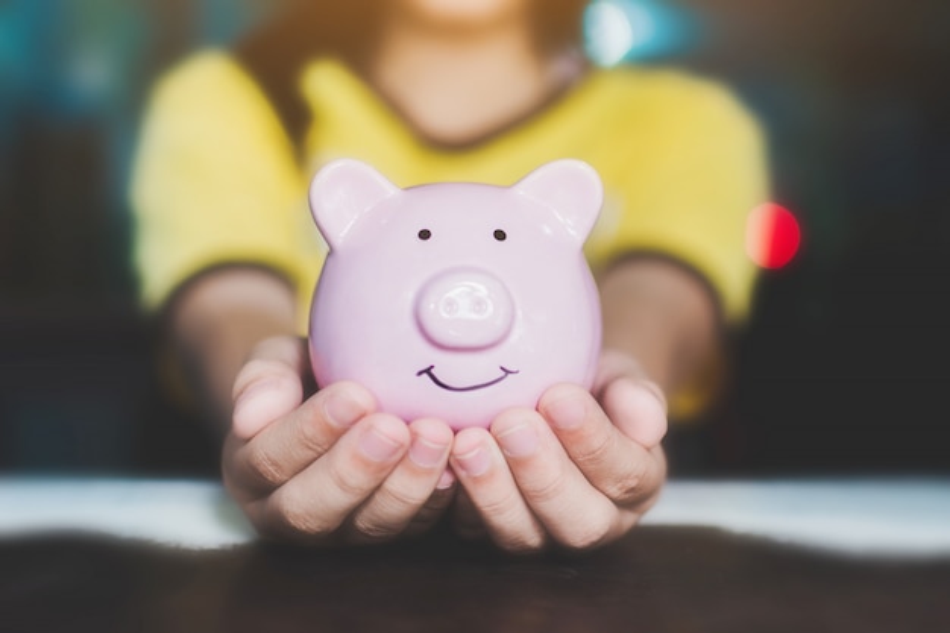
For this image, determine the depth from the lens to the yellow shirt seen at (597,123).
~40.4 in.
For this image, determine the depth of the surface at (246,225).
~36.0 in.
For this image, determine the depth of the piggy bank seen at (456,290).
~23.1 in.
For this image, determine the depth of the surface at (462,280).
~23.1 in.
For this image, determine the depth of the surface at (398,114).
~39.5 in.
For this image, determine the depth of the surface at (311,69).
~39.0 in.
